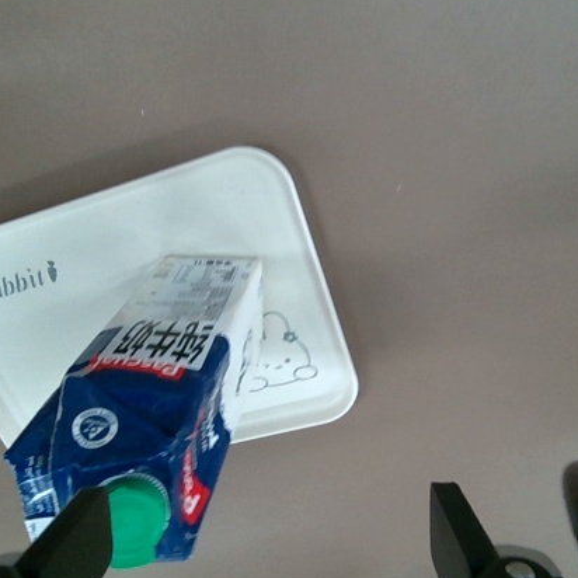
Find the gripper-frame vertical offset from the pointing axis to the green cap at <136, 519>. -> 1.0 inches down
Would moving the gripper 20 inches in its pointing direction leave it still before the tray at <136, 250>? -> no
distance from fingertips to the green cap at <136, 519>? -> about 2.6 inches
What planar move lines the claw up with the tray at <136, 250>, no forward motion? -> 4.2 inches to the left, then 2.6 inches up
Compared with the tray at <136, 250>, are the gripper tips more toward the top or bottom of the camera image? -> bottom
